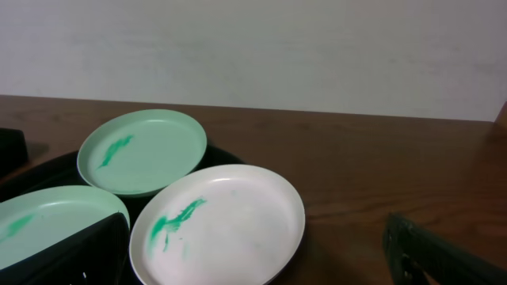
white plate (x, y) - (222, 226)
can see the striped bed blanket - No
